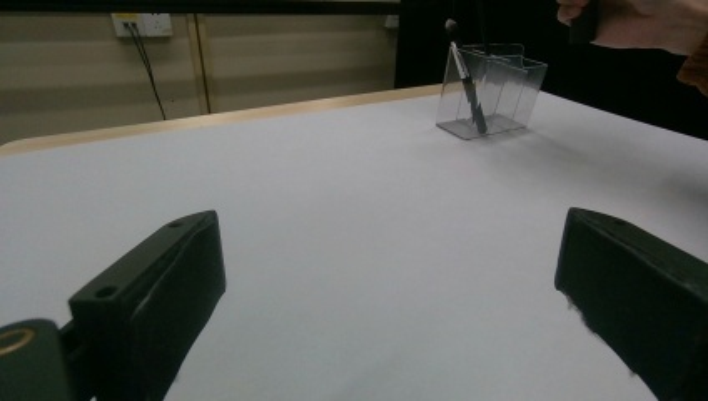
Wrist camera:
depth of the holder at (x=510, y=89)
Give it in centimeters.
44.3 centimeters.
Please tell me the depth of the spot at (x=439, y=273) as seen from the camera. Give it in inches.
Roughly 9.9 inches from the viewpoint.
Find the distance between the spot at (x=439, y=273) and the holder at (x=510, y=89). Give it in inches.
Estimated: 11.8 inches.
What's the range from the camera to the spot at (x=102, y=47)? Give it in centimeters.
It's roughly 116.9 centimeters from the lens.
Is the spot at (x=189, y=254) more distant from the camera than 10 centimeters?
no
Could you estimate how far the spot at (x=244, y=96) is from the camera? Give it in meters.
1.544 meters or so.
